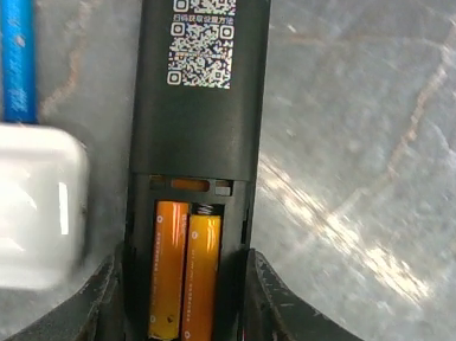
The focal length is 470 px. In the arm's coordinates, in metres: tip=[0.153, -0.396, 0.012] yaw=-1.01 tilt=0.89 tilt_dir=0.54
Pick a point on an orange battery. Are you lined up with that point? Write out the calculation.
Orange battery: at (169, 238)
Spot straight below the gripper: (187, 267)
Error right in the image ≈ -0.004 m
Error up in the image ≈ 0.010 m
Image right, in the arm's axes = (cos(yaw), sin(yaw)) = (cos(-1.01), sin(-1.01)) = (0.532, -0.847)
Image up, in the arm's axes = (-sin(yaw), cos(yaw)) = (0.847, 0.532)
Move = error right × image right + error up × image up = -0.004 × (0.532, -0.847) + 0.010 × (0.847, 0.532) = (0.006, 0.009) m
New position = tip + move = (0.153, -0.396) + (0.006, 0.009) = (0.159, -0.387) m
Distance to move = √(0.006² + 0.009²) = 0.011 m
Lined up (within 0.02 m)? 0.011 < 0.02, so yes
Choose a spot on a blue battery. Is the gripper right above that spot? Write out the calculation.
Blue battery: at (17, 27)
Spot straight below the gripper: (187, 267)
Error right in the image ≈ -0.051 m
Error up in the image ≈ 0.075 m
Image right, in the arm's axes = (cos(yaw), sin(yaw)) = (cos(-1.01), sin(-1.01)) = (0.532, -0.847)
Image up, in the arm's axes = (-sin(yaw), cos(yaw)) = (0.847, 0.532)
Move = error right × image right + error up × image up = -0.051 × (0.532, -0.847) + 0.075 × (0.847, 0.532) = (0.036, 0.083) m
New position = tip + move = (0.153, -0.396) + (0.036, 0.083) = (0.189, -0.313) m
Distance to move = √(0.036² + 0.083²) = 0.090 m
Lined up (within 0.02 m)? 0.090 ≥ 0.02, so no
